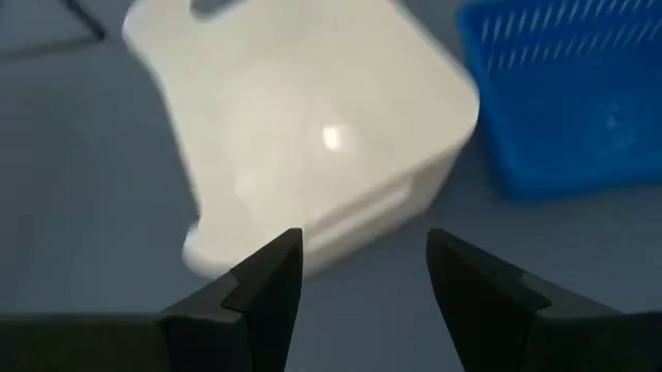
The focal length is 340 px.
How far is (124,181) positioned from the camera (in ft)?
0.873

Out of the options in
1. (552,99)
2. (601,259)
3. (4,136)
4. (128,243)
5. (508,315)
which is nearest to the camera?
(508,315)

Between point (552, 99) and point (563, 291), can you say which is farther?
point (552, 99)

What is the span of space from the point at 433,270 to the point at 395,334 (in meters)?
0.100

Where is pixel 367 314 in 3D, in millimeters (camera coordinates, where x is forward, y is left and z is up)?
(189, -19, -71)

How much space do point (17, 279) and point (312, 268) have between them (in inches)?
9.17

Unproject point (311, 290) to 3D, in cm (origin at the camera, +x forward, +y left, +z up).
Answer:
(20.1, 1.3, -6.1)

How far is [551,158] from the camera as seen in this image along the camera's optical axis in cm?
20.0

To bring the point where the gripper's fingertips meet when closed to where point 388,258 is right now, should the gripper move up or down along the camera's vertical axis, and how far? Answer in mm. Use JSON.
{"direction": "down", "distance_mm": 23}

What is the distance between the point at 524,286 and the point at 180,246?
0.221 m

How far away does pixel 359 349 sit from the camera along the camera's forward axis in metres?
0.183

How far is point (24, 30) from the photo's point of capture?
0.381 m

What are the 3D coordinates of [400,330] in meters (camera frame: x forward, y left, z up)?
(0.182, -0.037, -0.077)

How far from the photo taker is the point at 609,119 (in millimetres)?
202

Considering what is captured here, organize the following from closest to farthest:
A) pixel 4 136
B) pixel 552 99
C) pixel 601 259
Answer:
1. pixel 601 259
2. pixel 552 99
3. pixel 4 136

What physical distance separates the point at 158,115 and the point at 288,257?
257 millimetres

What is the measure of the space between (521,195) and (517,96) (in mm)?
80

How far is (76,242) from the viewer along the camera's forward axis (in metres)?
0.252

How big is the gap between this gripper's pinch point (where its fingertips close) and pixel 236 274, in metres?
0.047

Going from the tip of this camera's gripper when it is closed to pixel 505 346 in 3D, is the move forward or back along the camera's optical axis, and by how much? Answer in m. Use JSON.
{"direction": "back", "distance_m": 0.045}

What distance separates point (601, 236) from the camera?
17.9 centimetres

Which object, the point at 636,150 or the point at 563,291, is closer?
the point at 563,291

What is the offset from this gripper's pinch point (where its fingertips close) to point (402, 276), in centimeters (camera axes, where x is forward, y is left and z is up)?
(8.3, -3.0, -3.2)

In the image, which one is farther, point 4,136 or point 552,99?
point 4,136

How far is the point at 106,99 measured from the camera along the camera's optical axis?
30.9 cm

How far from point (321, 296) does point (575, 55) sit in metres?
0.230

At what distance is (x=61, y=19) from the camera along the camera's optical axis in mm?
375
